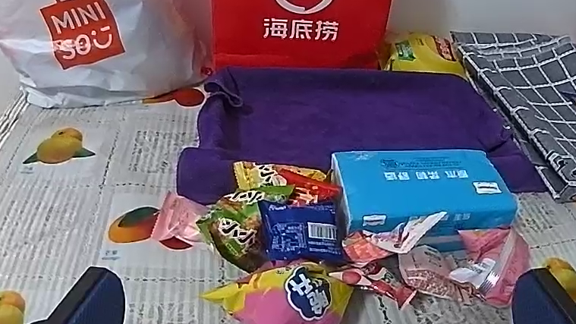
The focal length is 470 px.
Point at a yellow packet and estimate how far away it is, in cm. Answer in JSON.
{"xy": [420, 51], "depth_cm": 66.6}
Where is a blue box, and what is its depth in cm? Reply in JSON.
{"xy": [423, 193], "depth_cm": 38.3}
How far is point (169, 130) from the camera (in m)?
0.525
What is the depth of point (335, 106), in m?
0.595
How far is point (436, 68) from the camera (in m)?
0.652
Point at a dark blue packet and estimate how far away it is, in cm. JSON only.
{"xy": [300, 230], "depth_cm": 33.7}
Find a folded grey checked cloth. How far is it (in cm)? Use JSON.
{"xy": [570, 113], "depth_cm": 60.2}
